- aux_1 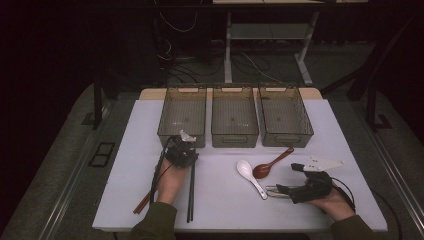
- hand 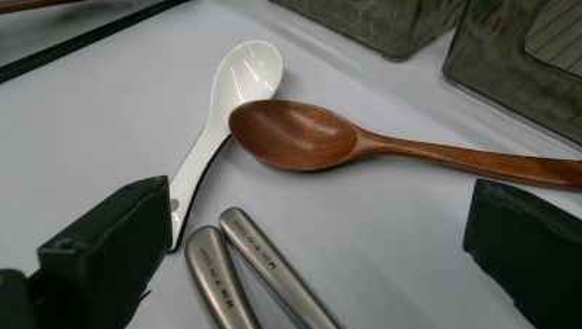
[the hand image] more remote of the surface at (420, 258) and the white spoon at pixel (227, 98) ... The white spoon at pixel (227, 98).
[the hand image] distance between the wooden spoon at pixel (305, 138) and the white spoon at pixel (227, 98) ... 5.5 cm.
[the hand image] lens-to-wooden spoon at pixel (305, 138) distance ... 16.0 cm.
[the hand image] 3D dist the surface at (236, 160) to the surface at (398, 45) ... 12.5 cm.
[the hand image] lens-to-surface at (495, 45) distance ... 15.9 cm.
